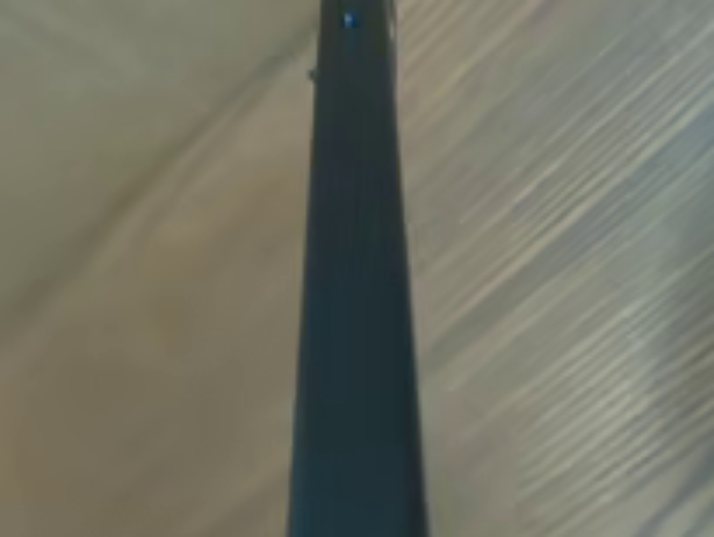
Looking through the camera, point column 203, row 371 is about 0.498m away.
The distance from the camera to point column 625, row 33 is 0.419m.
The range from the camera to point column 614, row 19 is 0.423m.
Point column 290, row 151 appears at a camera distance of 0.500m.
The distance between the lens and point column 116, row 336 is 0.534m.
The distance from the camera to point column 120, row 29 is 0.470m.
